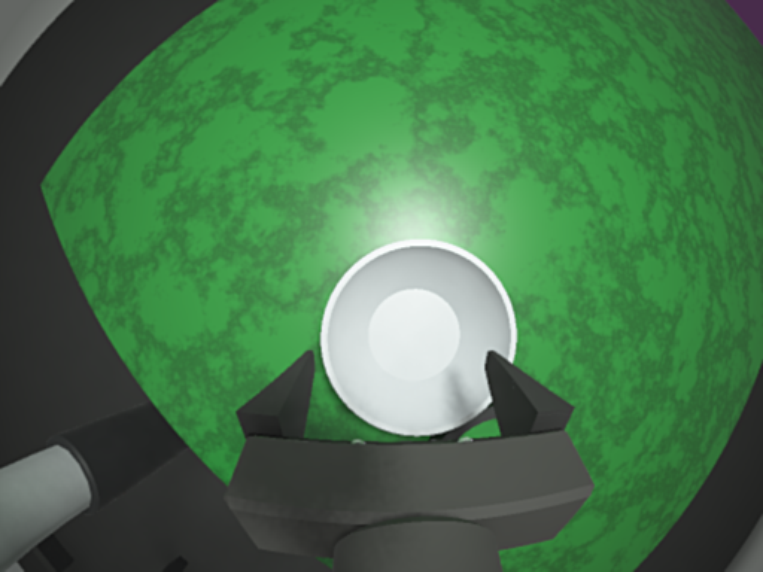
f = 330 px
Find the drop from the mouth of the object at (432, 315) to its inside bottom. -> 0.04 m
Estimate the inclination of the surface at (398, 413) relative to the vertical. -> 29 degrees
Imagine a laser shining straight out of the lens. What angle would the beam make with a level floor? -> 85 degrees
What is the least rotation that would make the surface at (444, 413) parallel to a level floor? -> 64 degrees
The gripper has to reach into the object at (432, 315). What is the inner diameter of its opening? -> 0.11 m
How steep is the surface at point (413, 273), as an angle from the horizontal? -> 54 degrees
